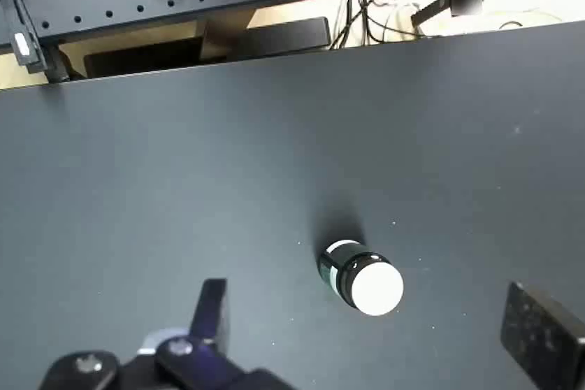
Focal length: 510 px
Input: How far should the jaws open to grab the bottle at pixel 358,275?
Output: roughly 6.0 centimeters
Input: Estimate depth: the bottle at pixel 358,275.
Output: roughly 51.0 centimeters
